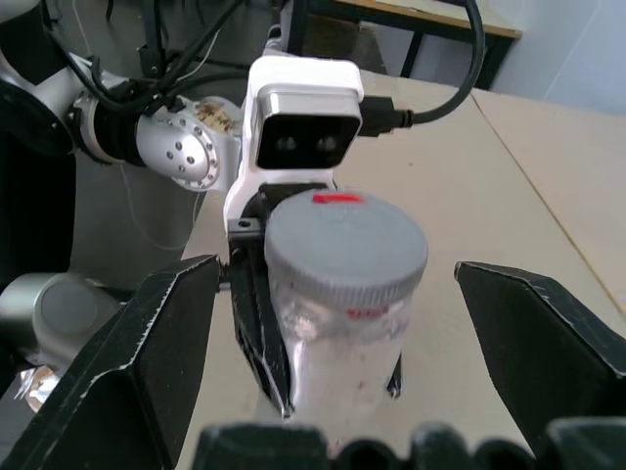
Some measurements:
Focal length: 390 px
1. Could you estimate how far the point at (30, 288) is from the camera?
around 37.5 centimeters
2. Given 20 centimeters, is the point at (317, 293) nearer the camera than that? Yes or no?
yes
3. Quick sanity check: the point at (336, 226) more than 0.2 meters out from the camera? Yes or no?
no
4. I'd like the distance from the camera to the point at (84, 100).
around 27.9 centimeters
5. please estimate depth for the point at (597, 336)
around 6.2 centimeters
